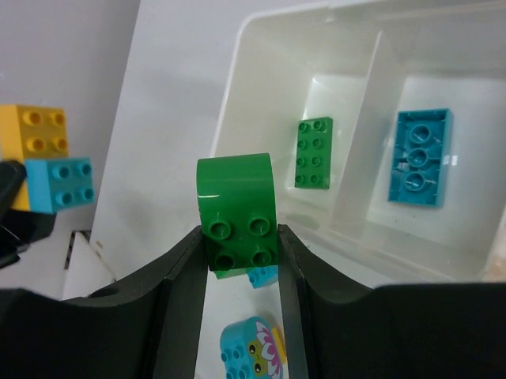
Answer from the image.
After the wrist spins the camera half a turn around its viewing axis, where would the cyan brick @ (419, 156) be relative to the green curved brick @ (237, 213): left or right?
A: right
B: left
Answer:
B
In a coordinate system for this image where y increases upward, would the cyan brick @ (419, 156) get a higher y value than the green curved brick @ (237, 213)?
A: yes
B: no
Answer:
A
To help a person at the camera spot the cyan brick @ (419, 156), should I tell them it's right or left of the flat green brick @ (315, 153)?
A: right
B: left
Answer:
A
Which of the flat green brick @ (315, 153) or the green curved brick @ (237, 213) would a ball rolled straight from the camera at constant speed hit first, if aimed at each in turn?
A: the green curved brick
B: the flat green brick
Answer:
A
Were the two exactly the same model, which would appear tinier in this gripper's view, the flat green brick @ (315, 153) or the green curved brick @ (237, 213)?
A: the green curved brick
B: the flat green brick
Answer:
B
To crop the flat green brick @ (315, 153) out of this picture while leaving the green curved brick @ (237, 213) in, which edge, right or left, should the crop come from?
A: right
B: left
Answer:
A
